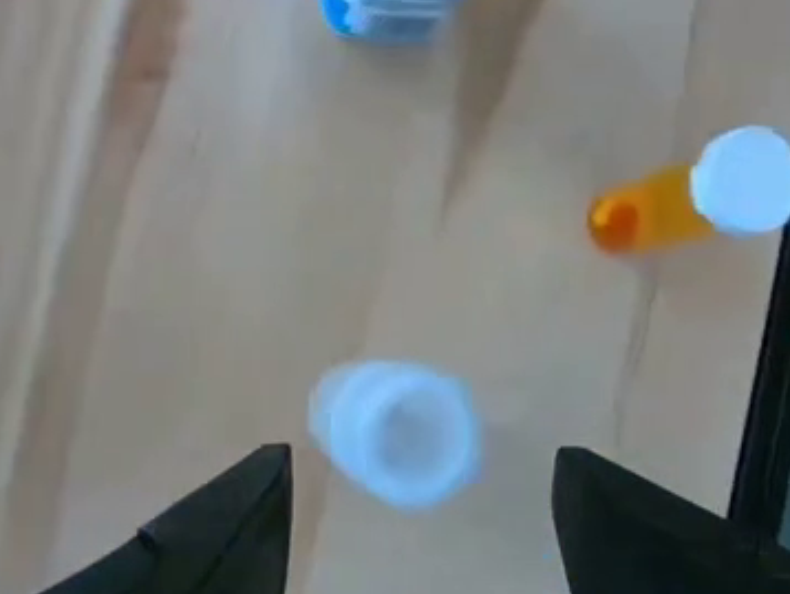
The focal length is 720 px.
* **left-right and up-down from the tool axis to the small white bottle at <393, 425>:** 3 mm left / 42 mm down.
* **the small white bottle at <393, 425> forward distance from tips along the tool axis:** 109 mm.
